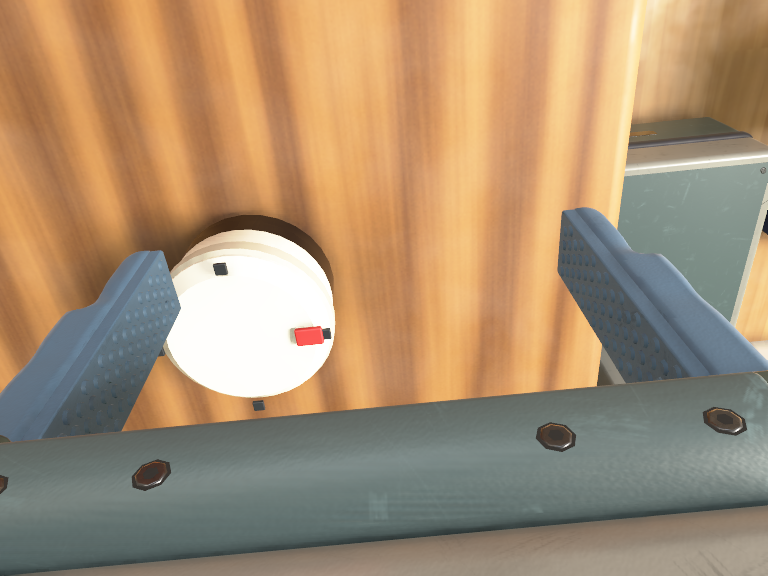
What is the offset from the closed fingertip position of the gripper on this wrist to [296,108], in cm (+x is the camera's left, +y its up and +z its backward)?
(4.0, 8.5, -13.1)

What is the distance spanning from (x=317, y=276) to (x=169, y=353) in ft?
0.286

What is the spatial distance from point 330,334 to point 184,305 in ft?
0.240

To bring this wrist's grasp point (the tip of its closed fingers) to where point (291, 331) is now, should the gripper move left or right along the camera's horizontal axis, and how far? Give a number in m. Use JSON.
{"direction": "left", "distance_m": 0.042}

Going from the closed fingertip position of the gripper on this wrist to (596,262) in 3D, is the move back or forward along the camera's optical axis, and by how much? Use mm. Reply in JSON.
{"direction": "back", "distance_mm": 29}

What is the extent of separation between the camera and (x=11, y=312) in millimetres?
351

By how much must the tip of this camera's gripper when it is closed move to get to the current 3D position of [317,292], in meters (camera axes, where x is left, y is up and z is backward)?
(0.028, -0.010, -0.127)

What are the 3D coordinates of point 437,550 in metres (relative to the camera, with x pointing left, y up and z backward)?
(-0.005, -0.027, -0.058)

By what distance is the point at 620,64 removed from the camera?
0.289 meters

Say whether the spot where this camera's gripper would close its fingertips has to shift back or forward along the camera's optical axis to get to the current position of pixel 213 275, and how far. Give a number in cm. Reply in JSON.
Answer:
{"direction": "forward", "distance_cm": 11.0}

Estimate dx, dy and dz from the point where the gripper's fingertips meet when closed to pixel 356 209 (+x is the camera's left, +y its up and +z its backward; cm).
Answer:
(1.0, 3.7, -16.1)

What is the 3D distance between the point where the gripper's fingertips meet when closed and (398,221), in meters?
0.169

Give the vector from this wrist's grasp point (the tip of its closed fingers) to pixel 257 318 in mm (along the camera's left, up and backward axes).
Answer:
(58, -23, -122)

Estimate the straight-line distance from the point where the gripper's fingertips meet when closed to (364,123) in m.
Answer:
0.157

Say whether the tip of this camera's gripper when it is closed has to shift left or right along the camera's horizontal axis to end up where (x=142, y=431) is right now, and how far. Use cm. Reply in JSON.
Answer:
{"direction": "left", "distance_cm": 2.8}

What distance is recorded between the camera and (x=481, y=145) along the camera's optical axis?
0.308 meters

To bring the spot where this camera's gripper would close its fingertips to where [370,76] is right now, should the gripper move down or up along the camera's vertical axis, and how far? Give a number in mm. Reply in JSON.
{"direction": "up", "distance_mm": 99}

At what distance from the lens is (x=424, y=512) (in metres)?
0.063

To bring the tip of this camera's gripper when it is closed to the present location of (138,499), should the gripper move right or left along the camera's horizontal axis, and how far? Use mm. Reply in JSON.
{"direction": "left", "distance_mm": 24}

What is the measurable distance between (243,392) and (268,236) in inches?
3.39
